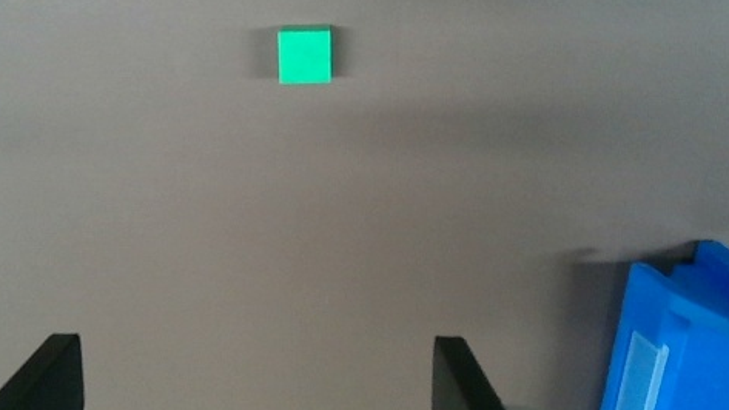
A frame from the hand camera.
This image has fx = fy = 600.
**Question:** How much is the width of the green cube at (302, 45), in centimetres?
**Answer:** 3.6 centimetres

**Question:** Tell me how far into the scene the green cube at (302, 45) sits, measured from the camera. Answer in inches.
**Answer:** 15.7 inches

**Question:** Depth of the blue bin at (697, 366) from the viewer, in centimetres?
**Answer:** 50.6 centimetres

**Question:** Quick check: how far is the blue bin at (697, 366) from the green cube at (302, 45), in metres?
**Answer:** 0.437 metres

